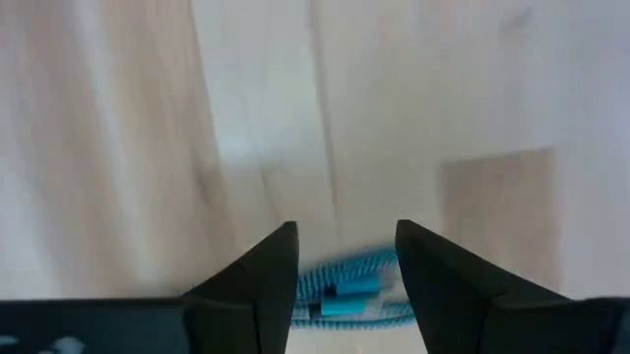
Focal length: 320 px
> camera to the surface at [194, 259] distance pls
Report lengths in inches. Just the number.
5.1
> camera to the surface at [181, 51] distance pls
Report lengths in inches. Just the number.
4.6
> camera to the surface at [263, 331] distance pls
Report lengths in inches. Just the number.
2.4
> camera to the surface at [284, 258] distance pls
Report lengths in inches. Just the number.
3.1
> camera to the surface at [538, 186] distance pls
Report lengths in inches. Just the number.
4.7
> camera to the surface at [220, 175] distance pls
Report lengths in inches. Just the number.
4.8
